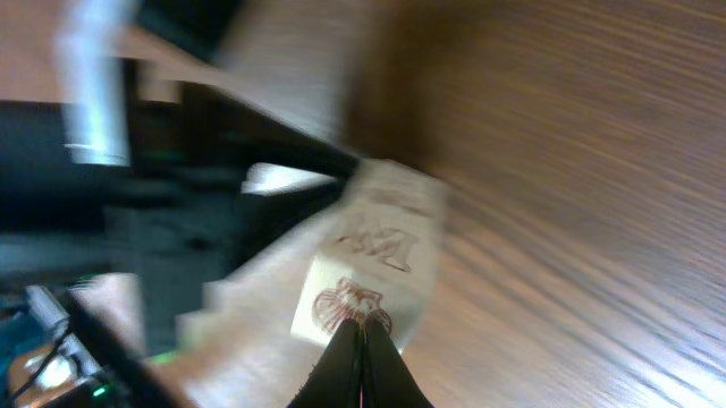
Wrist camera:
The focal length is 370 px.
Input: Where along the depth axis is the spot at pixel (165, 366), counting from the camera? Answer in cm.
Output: 36.3
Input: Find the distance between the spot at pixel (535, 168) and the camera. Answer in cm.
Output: 14.5
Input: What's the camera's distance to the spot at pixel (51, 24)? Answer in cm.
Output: 31.9
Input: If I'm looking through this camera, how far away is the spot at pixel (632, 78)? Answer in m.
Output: 0.122
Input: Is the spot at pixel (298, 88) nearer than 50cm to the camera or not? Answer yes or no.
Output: Yes
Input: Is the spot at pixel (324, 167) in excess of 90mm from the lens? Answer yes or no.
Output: Yes
